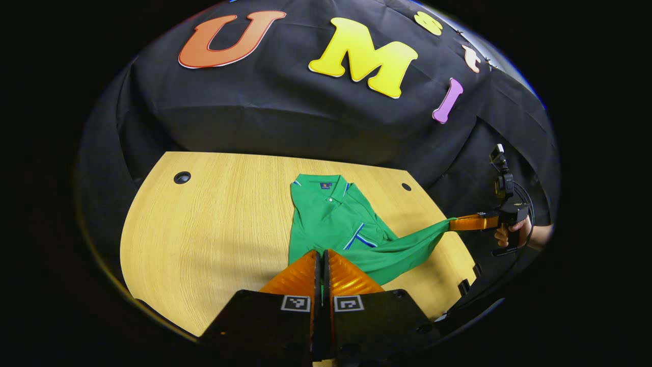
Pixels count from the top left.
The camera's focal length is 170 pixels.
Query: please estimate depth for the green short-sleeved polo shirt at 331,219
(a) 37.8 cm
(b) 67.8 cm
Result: a
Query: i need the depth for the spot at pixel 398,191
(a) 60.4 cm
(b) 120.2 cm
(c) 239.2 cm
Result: a
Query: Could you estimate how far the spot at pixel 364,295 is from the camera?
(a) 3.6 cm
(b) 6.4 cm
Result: b
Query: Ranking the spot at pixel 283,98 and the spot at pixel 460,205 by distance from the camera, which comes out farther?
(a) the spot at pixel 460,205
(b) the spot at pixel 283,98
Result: a
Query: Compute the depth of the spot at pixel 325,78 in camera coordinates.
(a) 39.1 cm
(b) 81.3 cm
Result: a
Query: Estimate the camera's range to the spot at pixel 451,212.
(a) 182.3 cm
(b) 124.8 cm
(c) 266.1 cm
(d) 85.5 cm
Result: d
